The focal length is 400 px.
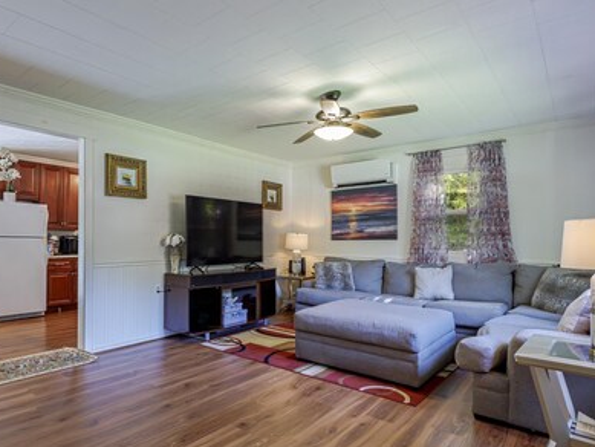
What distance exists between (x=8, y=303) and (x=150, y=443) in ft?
14.2

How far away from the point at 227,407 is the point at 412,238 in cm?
385

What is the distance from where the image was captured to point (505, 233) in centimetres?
532

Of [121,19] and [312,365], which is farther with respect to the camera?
[312,365]

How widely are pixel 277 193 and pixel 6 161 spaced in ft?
13.3

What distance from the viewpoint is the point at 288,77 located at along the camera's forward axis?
10.8 ft

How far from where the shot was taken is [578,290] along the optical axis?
167 inches

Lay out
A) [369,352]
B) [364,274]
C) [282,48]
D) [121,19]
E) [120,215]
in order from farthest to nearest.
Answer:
[364,274] > [120,215] > [369,352] > [282,48] > [121,19]

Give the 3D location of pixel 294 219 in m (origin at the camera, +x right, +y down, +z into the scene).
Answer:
(-0.12, -0.05, 6.90)

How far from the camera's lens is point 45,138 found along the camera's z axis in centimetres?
471

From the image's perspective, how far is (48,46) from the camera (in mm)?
2517

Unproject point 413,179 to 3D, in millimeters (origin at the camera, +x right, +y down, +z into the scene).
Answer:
(1490, -575, 5876)

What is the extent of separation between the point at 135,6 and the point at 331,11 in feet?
3.67

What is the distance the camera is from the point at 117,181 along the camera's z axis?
404cm

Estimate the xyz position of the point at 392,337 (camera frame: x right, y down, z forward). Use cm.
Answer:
(70, 90, 330)

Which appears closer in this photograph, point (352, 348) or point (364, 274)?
point (352, 348)

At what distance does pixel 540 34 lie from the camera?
2932 millimetres

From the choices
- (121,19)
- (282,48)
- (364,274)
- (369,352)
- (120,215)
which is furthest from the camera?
(364,274)

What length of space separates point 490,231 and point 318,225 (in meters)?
2.34

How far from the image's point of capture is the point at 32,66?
2.78 meters

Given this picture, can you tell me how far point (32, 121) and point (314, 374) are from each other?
133 inches

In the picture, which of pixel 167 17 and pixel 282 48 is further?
pixel 282 48

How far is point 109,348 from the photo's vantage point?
3.85 meters
